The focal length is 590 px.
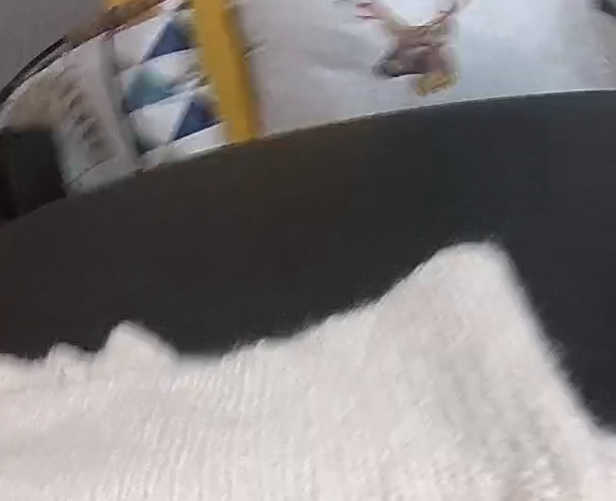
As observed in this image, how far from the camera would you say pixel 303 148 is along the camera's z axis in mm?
422

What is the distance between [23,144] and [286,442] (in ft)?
2.738

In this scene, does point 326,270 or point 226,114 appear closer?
point 326,270

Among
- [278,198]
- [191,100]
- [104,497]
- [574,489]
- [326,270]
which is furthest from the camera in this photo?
[191,100]

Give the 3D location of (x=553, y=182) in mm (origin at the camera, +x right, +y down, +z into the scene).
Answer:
(128, -43, 295)

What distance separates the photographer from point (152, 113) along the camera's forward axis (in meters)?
0.869

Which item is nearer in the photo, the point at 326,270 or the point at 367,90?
the point at 326,270

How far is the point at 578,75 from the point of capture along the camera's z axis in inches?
29.37

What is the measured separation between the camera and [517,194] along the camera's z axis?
0.292 meters

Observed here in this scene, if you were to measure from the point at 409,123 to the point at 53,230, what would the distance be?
0.959ft

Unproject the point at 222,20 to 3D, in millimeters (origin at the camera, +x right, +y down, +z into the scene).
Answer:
(-137, -387, 911)

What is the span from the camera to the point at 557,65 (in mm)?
744

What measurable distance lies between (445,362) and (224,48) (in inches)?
34.12

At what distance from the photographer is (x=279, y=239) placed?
315 mm

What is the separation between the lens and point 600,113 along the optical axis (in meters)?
0.363

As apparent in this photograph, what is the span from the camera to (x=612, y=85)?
75.5 centimetres

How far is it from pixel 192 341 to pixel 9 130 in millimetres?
773

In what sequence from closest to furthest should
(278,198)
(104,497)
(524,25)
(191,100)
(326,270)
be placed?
(104,497) < (326,270) < (278,198) < (524,25) < (191,100)

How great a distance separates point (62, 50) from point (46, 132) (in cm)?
17.2

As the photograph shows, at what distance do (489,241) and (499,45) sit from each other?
1.923 ft

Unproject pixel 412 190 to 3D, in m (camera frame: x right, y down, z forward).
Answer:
(0.056, -0.034, 0.321)

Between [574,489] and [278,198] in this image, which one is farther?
[278,198]

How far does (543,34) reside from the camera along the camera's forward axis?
736mm
